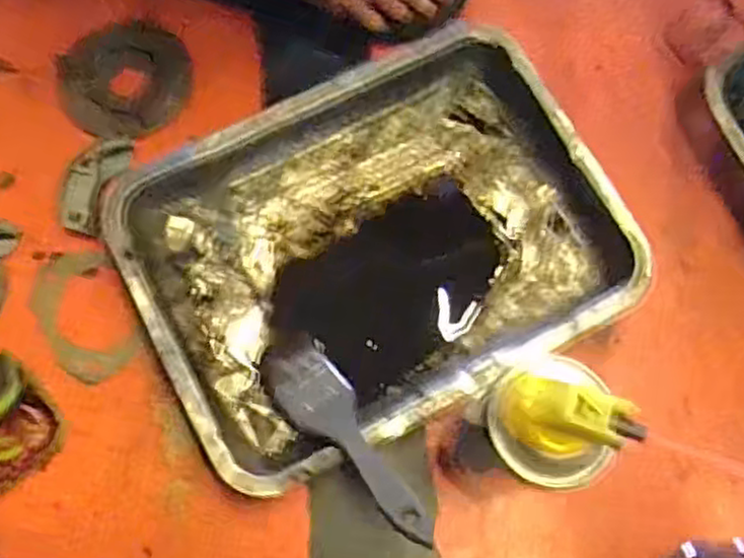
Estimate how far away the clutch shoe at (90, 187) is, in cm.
59.2
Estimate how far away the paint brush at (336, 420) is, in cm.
50.9
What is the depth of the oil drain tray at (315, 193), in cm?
56.9
